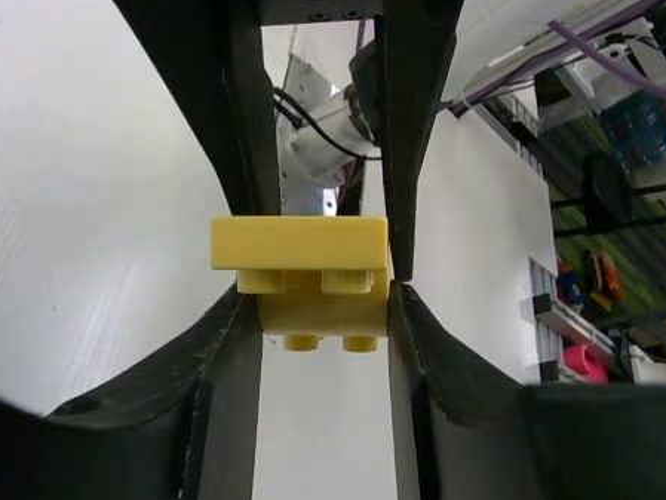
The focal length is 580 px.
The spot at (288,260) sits 105 millimetres from the camera.
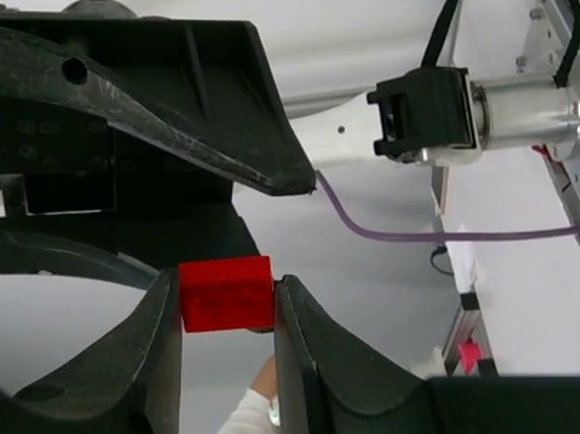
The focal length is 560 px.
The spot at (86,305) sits 1582 millimetres from the camera.
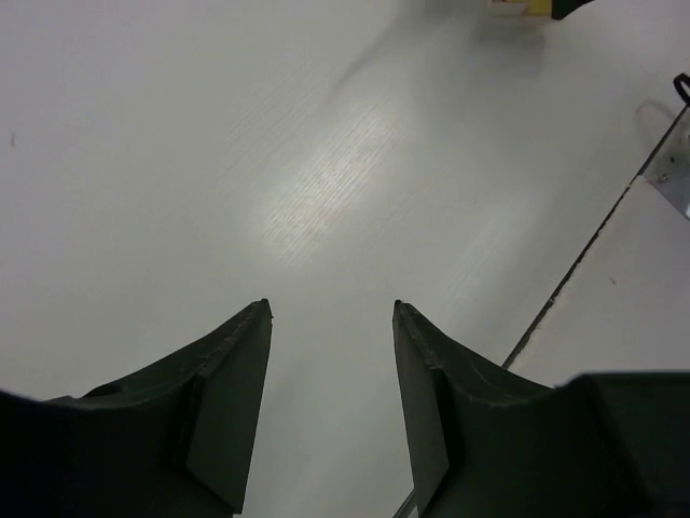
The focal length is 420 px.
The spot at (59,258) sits 346 millimetres from the camera.
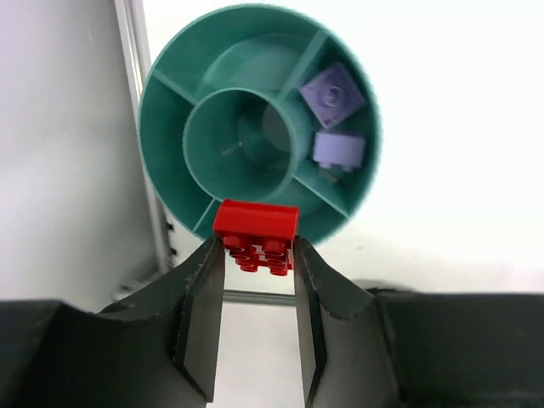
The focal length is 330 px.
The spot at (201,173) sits 190 millimetres from the camera.
